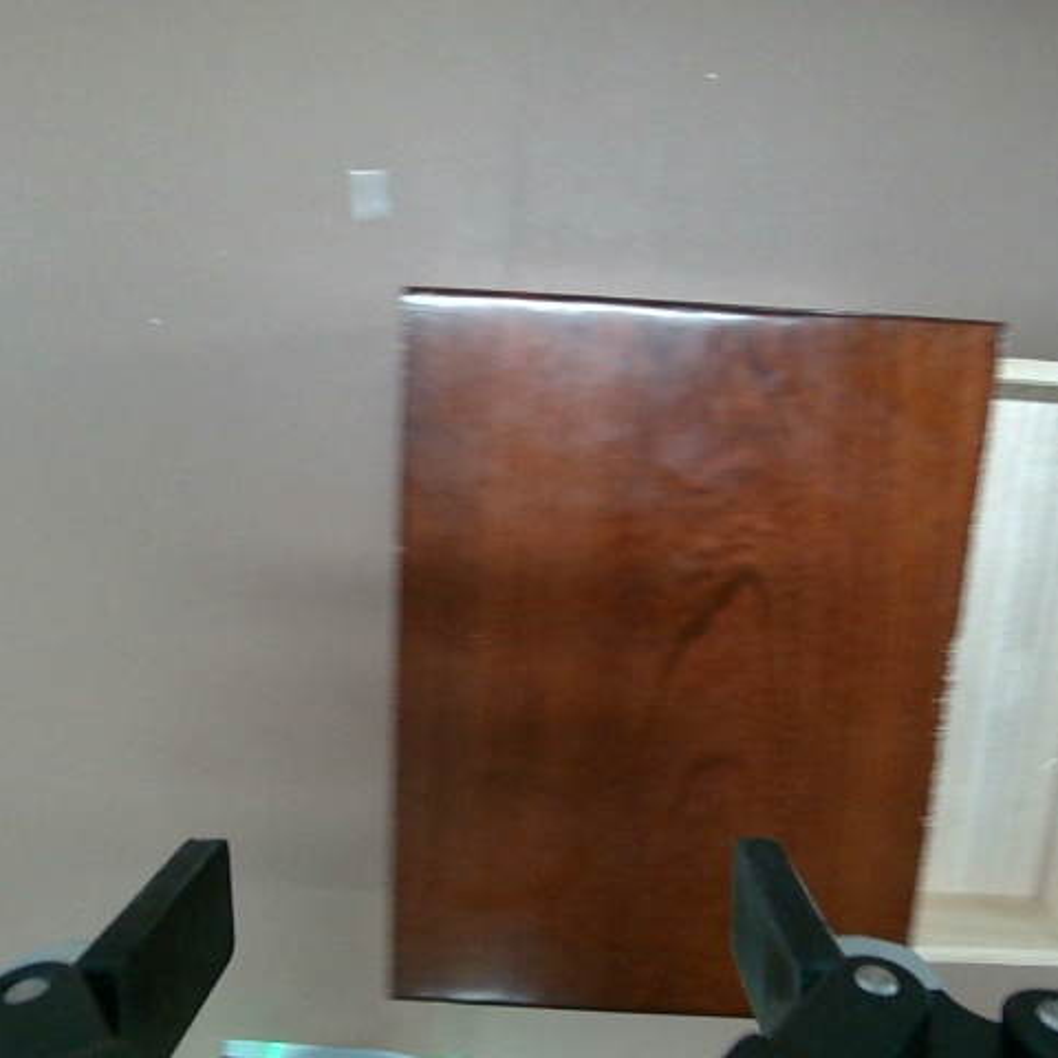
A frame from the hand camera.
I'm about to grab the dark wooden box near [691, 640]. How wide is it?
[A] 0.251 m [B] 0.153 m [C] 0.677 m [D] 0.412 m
A
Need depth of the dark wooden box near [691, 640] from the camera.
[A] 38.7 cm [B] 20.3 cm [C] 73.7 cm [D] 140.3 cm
A
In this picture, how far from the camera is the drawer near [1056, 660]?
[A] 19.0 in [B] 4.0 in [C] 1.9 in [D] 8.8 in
A
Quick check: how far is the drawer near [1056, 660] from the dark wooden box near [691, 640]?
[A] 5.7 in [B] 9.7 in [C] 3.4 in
B
